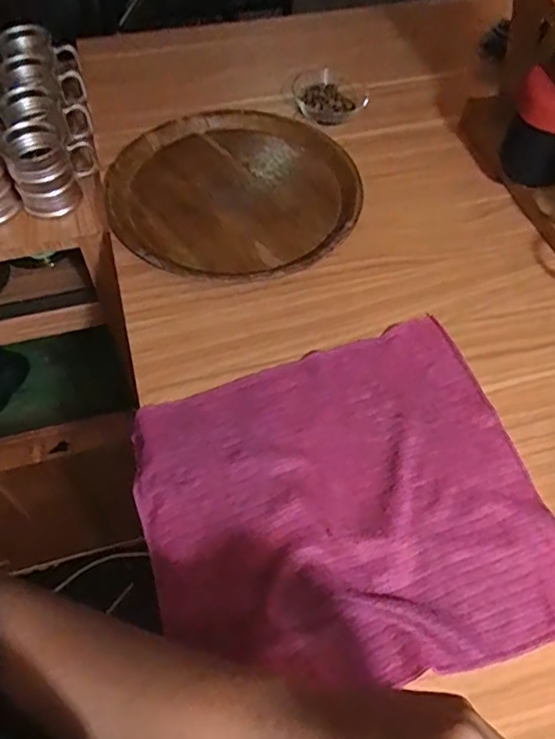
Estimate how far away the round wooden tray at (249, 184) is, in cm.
69.3
